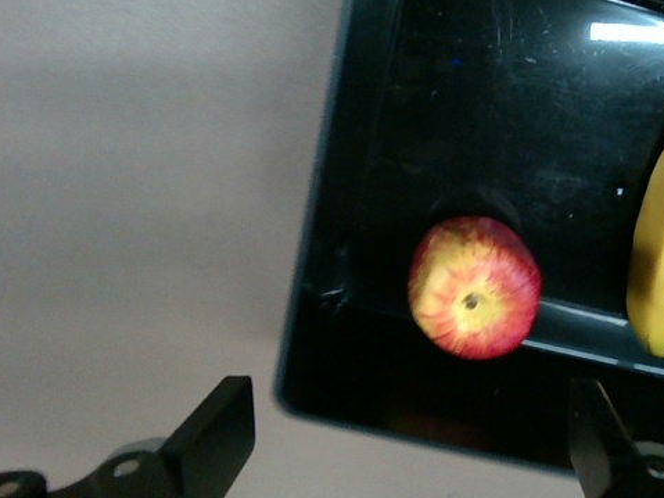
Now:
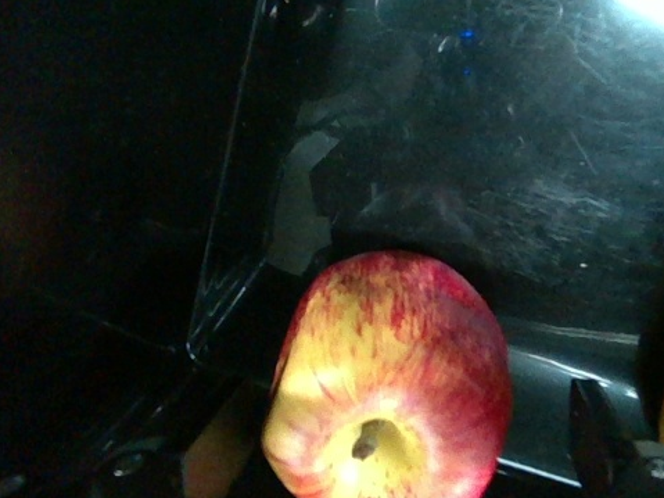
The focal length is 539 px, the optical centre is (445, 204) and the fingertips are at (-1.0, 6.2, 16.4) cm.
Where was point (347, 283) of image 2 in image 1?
[449, 229]
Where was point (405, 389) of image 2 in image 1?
[490, 269]
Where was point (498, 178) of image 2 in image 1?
[517, 170]
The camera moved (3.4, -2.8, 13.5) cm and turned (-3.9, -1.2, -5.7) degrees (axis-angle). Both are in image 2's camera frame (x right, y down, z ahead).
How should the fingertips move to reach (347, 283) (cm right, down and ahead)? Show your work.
In image 1: (449, 229)
Lens distortion: small
Corrected for the turn = (449, 229) rotated by (3.9, 1.2, 5.7) degrees = (460, 193)
Disparity in x = 460 - 347 = 113 px
Pixels from centre = 460 - 445 = 15 px
Depth = (focal length * move right - pixels from centre * move ahead) / disparity = (539 * 3.4 - 15 * 13.5) / 113 = (1832.6 - 202.5) / 113 = 1630.1 / 113 = 14.4 cm
Right of the camera = (x - centre x) * depth / focal length = (347 - 445) * 14.4 / 539 = -2.6 cm
Down from the camera = (y - centre y) * depth / focal length = (283 - 204) * 14.4 / 539 = 2.1 cm
From the fingertips = (right, down, depth) - fingertips = (-2.6, 2.1, 14.4) - (-1.0, 6.2, 16.4) = (-1.6, -4.1, -2.0) cm
Would the fingertips close on that exact spot? no
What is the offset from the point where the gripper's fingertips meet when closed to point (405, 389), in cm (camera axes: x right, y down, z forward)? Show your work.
In image 1: (490, 269)
Lens distortion: small
Corrected for the turn = (490, 269) rotated by (3.9, 1.2, 5.7) degrees = (496, 237)
Disparity in y = 237 - 389 = -152 px
Pixels from centre = 237 - 204 = 33 px
Depth = (focal length * move down - pixels from centre * move ahead) / disparity = (539 * (-2.8) - 33 * 13.5) / (-152) = (-1509.2 - 445.5) / (-152) = -1954.7 / (-152) = 12.9 cm
Right of the camera = (x - centre x) * depth / focal length = (405 - 445) * 12.9 / 539 = -1.0 cm
Down from the camera = (y - centre y) * depth / focal length = (389 - 204) * 12.9 / 539 = 4.4 cm
From the fingertips = (right, down, depth) - fingertips = (-1.0, 4.4, 12.9) - (-1.0, 6.2, 16.4) = (0.0, -1.8, -3.5) cm
Would the fingertips close on that exact spot? no
